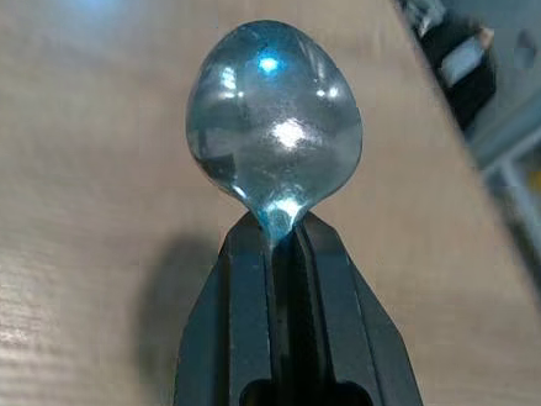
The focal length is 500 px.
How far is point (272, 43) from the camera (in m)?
0.116
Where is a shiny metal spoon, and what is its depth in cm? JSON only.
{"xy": [274, 130], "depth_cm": 10.4}
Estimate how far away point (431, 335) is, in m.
0.138
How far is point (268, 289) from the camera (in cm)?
7.4
